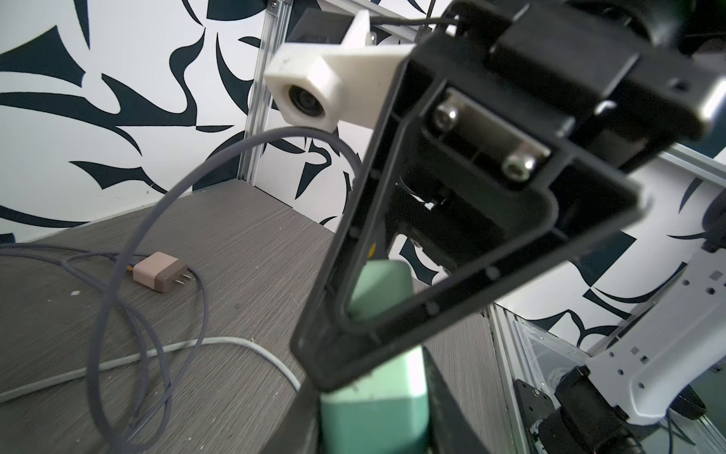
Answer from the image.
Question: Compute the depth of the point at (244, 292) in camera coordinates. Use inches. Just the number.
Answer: 15.9

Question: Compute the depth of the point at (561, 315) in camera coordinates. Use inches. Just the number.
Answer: 25.7

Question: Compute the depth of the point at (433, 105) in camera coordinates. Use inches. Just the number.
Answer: 2.6

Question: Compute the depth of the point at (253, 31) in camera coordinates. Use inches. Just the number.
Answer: 22.3

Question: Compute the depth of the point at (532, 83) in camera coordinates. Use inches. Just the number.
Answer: 2.4

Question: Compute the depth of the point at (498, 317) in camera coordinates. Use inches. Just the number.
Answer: 25.4

